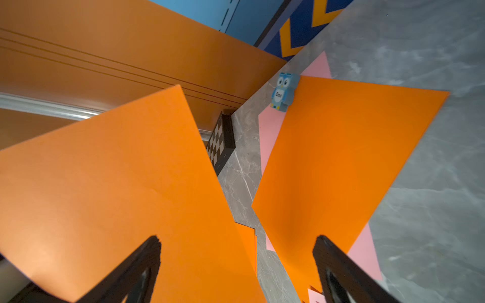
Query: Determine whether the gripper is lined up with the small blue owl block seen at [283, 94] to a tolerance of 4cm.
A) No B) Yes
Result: A)
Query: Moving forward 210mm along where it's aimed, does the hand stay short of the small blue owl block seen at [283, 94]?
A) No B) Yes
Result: B)
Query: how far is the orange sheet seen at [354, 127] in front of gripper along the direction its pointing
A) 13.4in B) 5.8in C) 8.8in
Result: B)
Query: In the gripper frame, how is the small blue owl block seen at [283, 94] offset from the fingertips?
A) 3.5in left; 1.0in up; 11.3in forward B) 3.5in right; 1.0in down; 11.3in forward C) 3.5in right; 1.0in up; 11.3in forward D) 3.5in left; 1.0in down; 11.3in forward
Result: C)
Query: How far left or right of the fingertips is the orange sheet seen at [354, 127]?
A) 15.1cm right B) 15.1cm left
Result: A)
